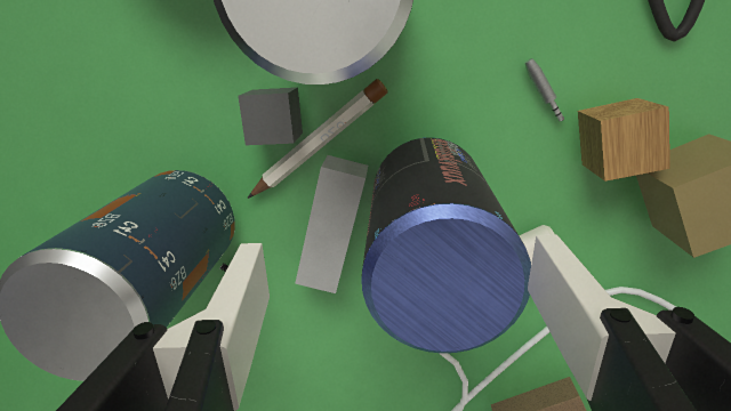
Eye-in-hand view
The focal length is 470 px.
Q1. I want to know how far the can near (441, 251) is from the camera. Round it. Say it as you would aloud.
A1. seventeen centimetres

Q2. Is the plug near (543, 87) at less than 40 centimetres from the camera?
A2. yes

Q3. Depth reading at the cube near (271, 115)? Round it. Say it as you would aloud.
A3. twenty-six centimetres

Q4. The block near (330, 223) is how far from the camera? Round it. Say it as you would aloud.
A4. twenty-eight centimetres

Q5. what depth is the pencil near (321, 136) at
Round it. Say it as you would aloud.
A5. twenty-eight centimetres

